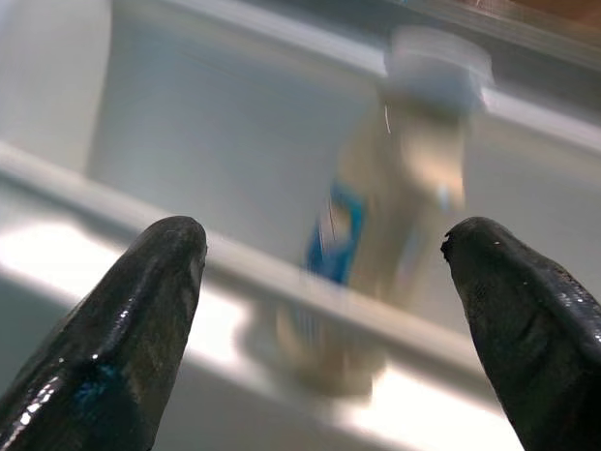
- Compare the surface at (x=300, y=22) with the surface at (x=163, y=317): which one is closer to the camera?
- the surface at (x=163, y=317)
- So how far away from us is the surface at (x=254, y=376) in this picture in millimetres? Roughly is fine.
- 144 mm
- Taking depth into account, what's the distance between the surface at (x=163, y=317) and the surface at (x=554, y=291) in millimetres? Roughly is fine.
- 69 mm
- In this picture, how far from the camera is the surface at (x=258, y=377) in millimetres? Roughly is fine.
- 144 mm
